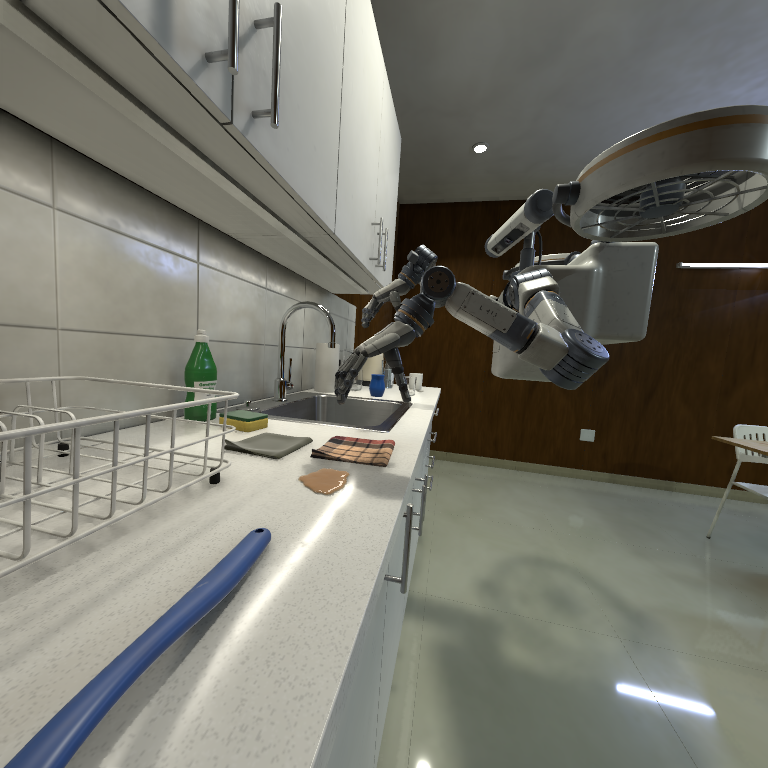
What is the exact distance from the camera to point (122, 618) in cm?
21.2

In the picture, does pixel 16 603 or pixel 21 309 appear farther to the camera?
pixel 21 309

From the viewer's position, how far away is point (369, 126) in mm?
1035

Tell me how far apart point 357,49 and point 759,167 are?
39.17 inches

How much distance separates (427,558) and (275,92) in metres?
1.912

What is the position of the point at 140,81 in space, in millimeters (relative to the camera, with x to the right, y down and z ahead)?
(-301, -374, 378)

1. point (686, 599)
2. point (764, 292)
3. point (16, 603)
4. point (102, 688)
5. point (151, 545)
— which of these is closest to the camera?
point (102, 688)

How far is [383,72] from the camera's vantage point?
1.139 meters

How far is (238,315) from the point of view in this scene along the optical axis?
3.169ft

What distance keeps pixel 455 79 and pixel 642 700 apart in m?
2.945

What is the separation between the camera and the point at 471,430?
325.6 cm

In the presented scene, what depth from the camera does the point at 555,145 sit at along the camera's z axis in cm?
221.9

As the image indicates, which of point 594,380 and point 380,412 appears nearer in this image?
point 380,412

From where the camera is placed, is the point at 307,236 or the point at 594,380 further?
the point at 594,380

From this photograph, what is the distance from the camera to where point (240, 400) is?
1010mm

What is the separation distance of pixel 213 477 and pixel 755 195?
96.9 cm

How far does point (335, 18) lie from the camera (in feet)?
2.379

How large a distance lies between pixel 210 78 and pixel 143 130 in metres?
0.158

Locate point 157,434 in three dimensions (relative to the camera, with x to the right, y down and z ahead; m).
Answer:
(-0.466, 0.104, 0.628)

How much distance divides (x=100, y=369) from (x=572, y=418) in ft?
11.368

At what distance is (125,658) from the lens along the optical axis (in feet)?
0.494

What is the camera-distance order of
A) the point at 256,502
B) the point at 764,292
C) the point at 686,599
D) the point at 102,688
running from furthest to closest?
the point at 764,292
the point at 686,599
the point at 256,502
the point at 102,688

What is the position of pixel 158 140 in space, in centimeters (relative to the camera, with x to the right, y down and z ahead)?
(-34.6, -37.4, 46.9)
